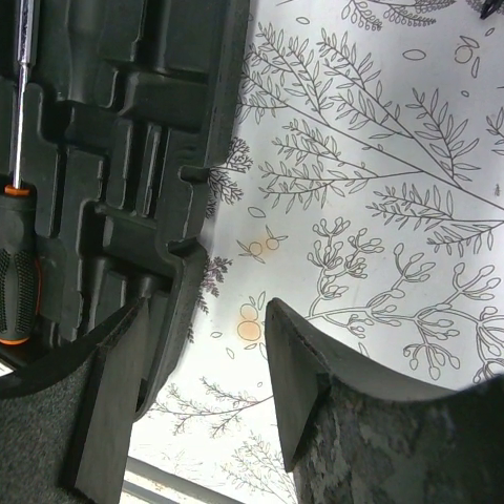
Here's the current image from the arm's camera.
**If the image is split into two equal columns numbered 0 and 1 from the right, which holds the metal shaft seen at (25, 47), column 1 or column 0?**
Column 1

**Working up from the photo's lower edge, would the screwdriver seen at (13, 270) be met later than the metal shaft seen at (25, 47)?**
No

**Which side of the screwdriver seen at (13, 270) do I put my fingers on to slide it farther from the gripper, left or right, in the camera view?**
Right

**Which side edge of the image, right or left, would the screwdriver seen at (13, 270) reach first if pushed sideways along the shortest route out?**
Left

